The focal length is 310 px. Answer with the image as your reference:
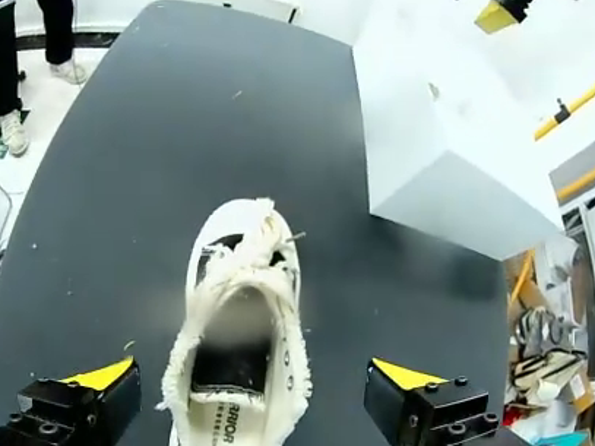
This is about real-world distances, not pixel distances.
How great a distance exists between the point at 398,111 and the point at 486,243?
0.227 m

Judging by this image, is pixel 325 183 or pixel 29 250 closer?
pixel 29 250

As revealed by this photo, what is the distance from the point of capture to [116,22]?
3.942ft

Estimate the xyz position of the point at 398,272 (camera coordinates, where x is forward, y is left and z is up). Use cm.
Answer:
(35.1, -12.1, -5.6)

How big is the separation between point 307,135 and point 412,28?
23.8cm

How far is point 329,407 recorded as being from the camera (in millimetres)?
259

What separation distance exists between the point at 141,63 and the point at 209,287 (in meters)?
0.349

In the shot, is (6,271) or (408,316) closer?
(6,271)

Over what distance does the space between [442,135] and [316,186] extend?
0.155 m

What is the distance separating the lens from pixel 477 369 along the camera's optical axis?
346 mm

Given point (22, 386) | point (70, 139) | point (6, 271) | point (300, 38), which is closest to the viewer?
point (22, 386)

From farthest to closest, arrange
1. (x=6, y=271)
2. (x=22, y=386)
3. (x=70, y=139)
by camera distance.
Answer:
(x=70, y=139) → (x=6, y=271) → (x=22, y=386)

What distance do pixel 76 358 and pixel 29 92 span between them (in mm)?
1596

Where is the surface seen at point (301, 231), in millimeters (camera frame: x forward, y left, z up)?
(325, -5, -9)

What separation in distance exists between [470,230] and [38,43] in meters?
2.137

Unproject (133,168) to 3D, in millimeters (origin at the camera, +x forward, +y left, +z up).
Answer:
(284, 166, 60)

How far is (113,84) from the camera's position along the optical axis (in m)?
0.320

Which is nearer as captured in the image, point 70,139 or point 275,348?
point 275,348

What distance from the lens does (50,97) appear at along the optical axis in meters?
1.040

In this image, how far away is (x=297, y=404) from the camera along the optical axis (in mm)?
162

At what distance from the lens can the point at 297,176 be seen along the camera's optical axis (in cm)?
35.2

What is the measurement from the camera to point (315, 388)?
0.262 meters

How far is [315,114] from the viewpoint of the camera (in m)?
0.407
